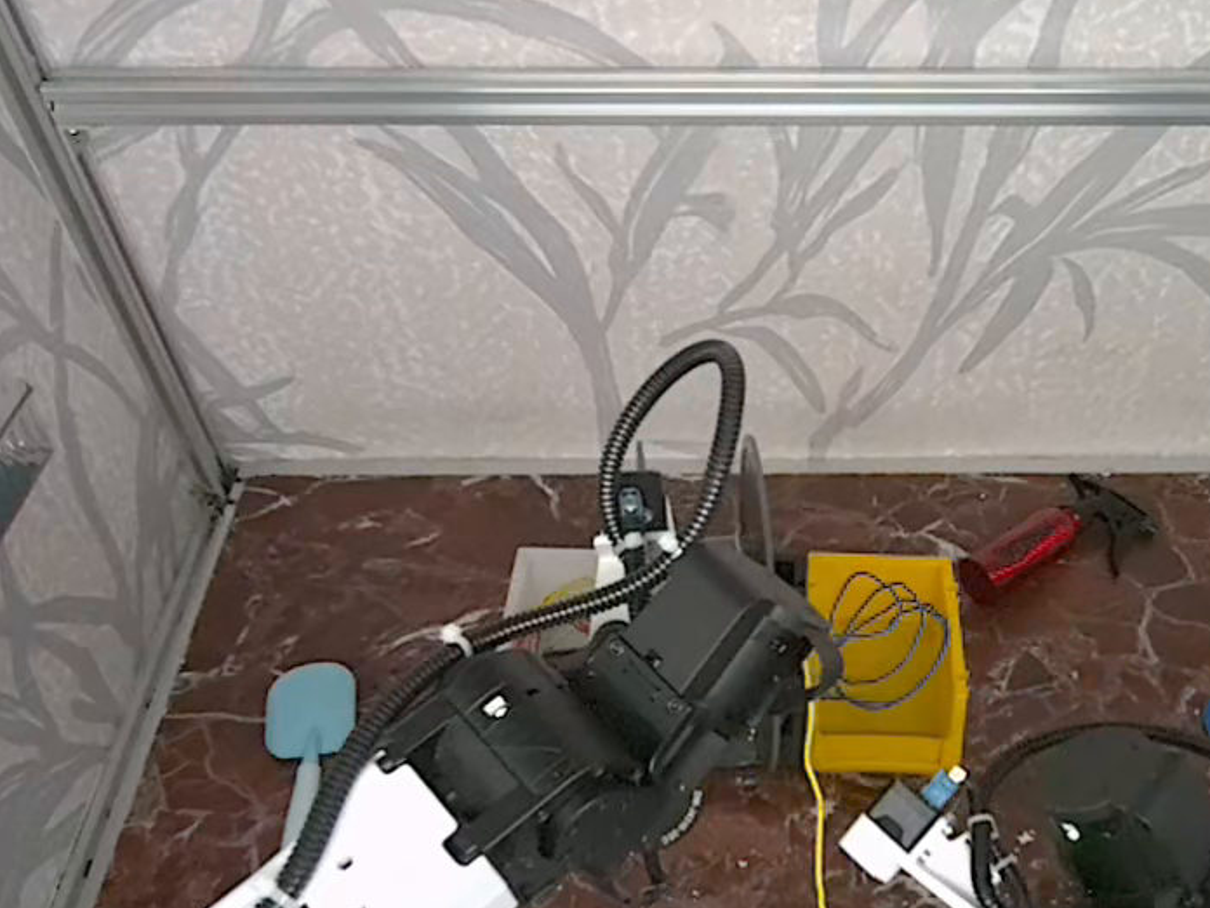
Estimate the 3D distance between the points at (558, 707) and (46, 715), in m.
0.735
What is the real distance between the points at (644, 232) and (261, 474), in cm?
47.2
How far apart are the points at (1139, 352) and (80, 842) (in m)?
1.010
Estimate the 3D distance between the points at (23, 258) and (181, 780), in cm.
42.1
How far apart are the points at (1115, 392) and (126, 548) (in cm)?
92.0
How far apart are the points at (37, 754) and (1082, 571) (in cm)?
88.7
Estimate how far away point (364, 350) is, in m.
1.176
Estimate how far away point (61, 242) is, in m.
1.028
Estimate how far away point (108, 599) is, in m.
1.109
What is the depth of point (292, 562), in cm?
116.9
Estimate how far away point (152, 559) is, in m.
1.189
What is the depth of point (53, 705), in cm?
102.0
